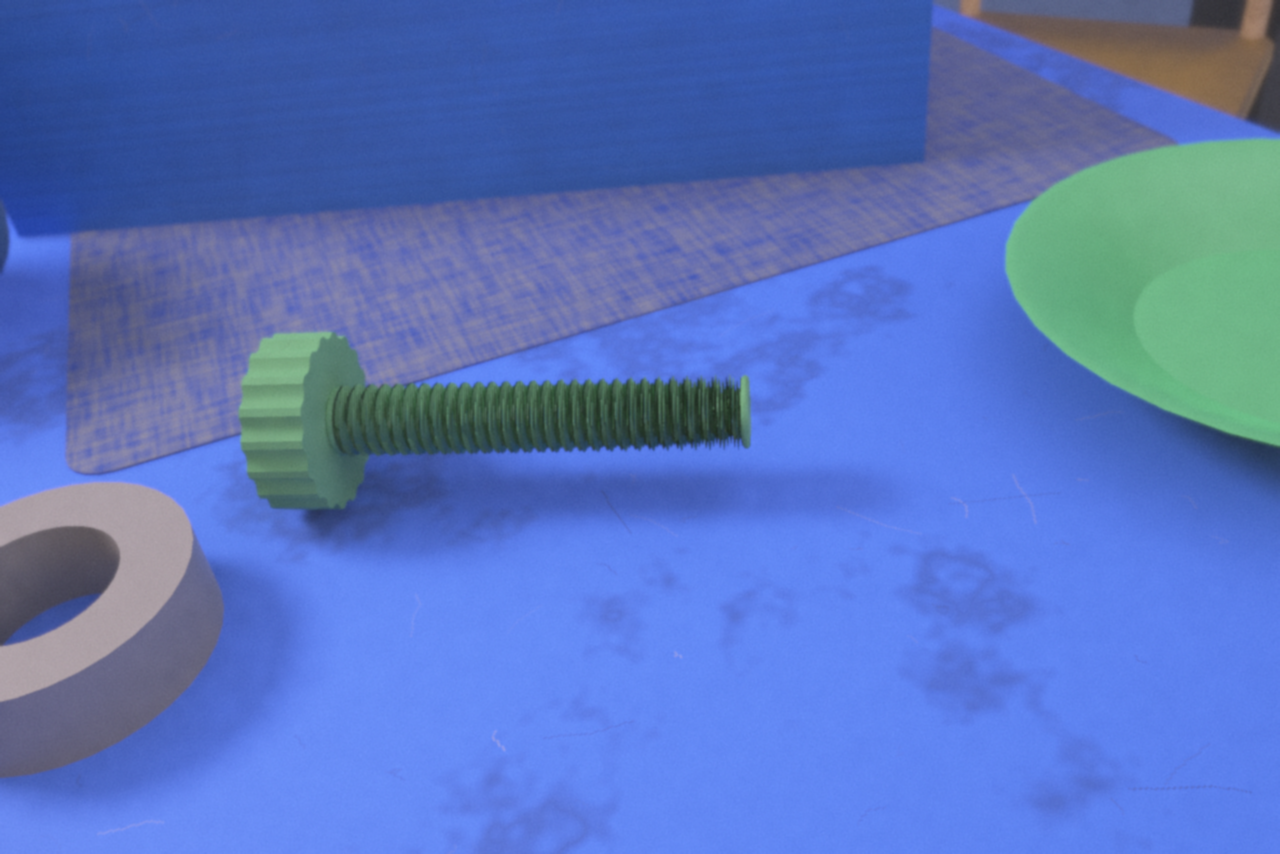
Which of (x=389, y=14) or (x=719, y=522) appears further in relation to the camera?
(x=389, y=14)

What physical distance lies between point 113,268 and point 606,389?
203mm

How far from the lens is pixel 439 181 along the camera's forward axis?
1.209ft

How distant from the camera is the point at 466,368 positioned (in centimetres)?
29.4

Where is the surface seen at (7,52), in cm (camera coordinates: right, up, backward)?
(-19.1, 11.3, -34.6)

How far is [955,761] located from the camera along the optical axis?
0.613 ft

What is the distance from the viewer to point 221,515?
0.256 meters

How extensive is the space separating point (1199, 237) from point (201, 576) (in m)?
0.254

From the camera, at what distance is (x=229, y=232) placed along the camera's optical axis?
0.371 m

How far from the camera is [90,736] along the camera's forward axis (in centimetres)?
20.3

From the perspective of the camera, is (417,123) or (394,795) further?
(417,123)

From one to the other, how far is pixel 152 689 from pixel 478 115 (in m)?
0.209

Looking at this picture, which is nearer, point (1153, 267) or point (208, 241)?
point (1153, 267)

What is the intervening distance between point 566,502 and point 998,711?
3.91 inches

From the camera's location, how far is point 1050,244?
282 millimetres

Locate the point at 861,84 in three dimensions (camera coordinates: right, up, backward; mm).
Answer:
(67, 104, -347)

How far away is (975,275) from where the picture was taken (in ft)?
1.004
